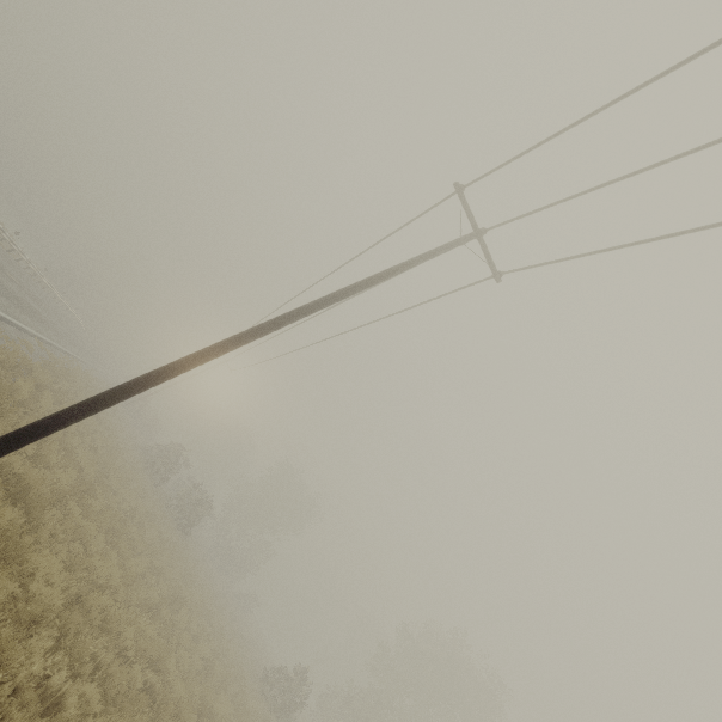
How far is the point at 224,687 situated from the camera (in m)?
13.2

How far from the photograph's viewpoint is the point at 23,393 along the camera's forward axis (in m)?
10.2

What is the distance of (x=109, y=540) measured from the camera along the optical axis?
11641 mm

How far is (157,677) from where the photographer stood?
883 centimetres

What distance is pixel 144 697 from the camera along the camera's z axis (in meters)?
7.01

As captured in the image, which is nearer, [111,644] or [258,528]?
[111,644]

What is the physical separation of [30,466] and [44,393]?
5.45 metres

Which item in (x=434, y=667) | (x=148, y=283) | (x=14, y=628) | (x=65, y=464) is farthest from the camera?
(x=148, y=283)

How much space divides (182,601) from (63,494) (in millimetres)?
7701

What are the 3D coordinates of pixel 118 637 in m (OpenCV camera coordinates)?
(-5.27, 6.02, 8.42)

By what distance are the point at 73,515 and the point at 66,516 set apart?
812 millimetres

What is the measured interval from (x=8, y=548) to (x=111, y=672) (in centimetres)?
297

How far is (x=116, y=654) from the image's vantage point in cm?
860

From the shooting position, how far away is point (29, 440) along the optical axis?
5688mm

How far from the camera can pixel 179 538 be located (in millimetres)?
25665

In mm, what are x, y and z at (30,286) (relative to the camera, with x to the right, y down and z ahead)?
(-22325, -5060, 26025)

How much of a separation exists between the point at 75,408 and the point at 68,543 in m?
4.94

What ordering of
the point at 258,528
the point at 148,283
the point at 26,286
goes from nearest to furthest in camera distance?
1. the point at 26,286
2. the point at 258,528
3. the point at 148,283

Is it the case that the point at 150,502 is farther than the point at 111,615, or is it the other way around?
the point at 150,502

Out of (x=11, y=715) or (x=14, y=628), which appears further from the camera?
(x=14, y=628)

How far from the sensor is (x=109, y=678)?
6.65 meters
